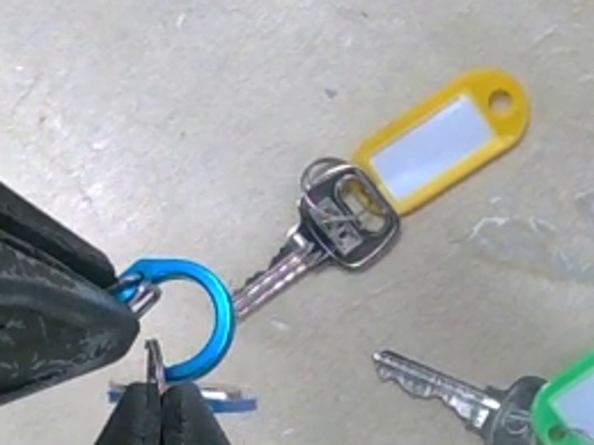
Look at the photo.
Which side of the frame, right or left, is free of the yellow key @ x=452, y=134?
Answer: left
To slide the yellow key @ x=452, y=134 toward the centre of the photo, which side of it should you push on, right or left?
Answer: right
